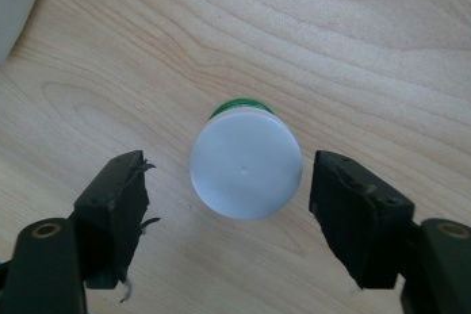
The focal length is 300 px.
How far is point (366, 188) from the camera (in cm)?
7.2
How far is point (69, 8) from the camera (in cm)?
14.6
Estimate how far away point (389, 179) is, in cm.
15.2
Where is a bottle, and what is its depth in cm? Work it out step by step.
Location: (245, 163)
Edge pixels: (204, 203), (284, 123)
Size in pixels = √((284 − 204)² + (203 − 123)²) = 113 px
Real size ≈ 4.0 cm
Depth = focal length × real size / size in pixels = 300 × 4.0 / 113 = 10.6 cm
